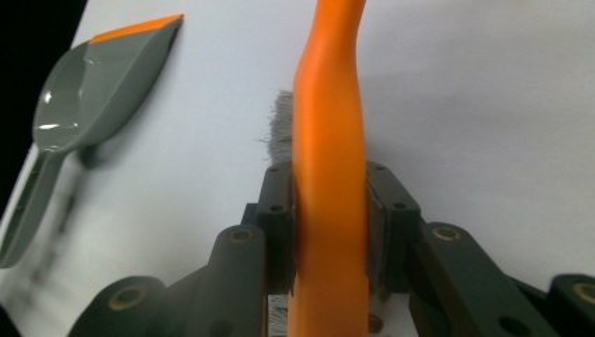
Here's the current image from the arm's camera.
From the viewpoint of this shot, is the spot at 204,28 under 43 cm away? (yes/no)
Yes.
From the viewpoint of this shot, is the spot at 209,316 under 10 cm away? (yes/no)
Yes.
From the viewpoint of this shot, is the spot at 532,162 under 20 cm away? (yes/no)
Yes.
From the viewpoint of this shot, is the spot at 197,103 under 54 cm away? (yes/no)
Yes.
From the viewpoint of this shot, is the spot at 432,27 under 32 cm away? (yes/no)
Yes.
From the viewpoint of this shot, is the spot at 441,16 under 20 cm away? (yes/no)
Yes.
